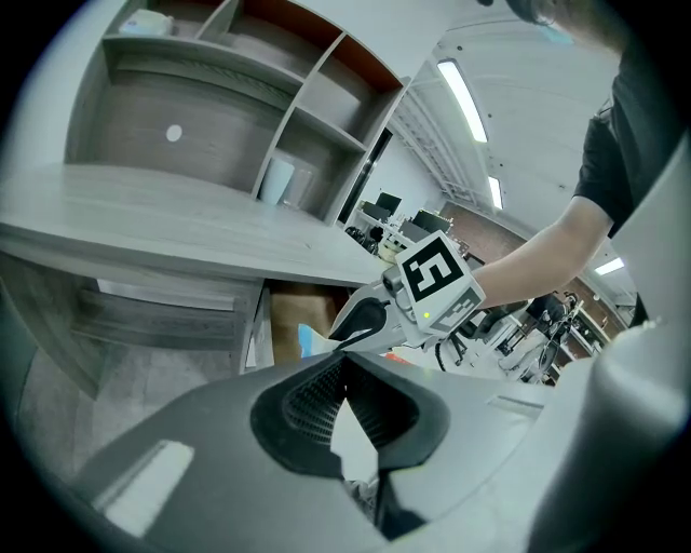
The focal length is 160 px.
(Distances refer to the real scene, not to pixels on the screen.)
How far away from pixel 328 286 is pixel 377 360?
0.313 meters

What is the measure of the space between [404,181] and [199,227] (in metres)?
4.596

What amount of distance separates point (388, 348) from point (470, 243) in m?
5.392

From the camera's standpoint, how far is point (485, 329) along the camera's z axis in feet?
4.559

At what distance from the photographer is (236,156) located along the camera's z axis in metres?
0.378

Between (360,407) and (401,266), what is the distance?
0.472 ft

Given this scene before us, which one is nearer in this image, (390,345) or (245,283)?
(390,345)

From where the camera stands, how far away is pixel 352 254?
381 mm

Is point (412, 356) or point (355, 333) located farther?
point (412, 356)

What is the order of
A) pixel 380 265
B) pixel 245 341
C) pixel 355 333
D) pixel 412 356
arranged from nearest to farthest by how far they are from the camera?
pixel 355 333
pixel 245 341
pixel 380 265
pixel 412 356

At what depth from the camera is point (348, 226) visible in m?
3.679

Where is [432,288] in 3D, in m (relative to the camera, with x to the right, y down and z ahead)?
(0.082, 0.015, 0.141)

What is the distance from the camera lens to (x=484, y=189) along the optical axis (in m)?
3.059

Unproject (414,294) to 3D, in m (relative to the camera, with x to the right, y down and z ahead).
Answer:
(0.069, 0.022, 0.155)

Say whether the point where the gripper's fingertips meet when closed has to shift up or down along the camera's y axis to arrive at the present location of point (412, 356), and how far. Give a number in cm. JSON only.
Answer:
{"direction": "down", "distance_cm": 68.6}

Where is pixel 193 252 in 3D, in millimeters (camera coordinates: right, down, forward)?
(-153, -21, 131)

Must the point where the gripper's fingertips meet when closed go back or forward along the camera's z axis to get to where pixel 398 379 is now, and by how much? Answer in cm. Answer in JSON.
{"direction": "back", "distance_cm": 4.2}

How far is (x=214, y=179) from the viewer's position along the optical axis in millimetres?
381

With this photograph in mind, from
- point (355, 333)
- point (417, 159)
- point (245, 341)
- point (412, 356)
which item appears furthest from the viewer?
point (417, 159)

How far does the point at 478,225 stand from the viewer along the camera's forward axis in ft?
12.785

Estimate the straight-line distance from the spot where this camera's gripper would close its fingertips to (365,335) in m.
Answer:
0.093

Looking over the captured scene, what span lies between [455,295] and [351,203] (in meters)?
3.737

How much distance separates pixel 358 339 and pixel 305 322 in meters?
0.155

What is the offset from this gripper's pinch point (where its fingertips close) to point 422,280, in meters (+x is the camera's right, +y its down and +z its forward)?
(0.070, -0.046, 0.043)

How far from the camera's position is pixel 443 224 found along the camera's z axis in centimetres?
216.9

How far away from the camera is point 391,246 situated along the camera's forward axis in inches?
117.22
